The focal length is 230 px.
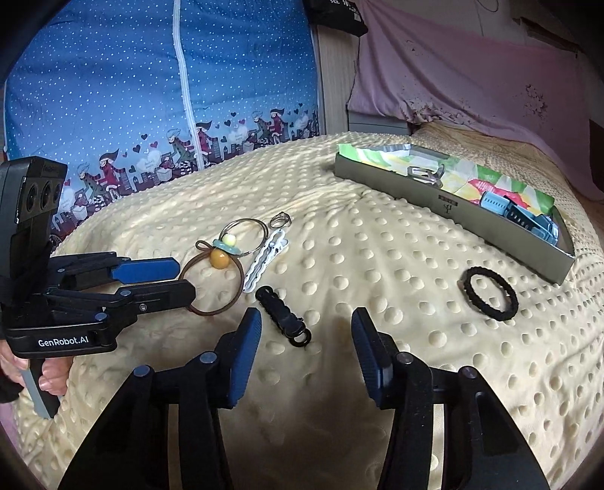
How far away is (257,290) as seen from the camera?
0.164 m

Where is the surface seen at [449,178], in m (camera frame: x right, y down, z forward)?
(0.266, -0.138, 0.346)

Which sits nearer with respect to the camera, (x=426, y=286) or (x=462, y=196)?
(x=426, y=286)

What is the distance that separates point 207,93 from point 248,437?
100.7 cm

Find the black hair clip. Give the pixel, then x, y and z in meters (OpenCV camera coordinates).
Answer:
(281, 317), at (-0.013, 0.039, 0.139)

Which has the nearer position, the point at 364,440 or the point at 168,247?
the point at 364,440

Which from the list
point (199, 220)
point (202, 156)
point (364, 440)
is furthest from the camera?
point (202, 156)

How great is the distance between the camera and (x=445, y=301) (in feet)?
0.420

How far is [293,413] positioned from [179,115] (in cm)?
94.2

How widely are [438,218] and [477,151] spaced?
2.461 feet

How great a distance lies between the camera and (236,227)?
222 millimetres

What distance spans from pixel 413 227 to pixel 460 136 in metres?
1.121

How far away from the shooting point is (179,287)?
0.136 meters

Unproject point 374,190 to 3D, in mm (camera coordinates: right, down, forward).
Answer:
(91, -82, 280)

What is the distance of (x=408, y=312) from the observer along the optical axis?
125 mm

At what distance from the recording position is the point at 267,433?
8.0cm

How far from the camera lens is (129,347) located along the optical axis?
0.115m

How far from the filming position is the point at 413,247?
17.2 centimetres
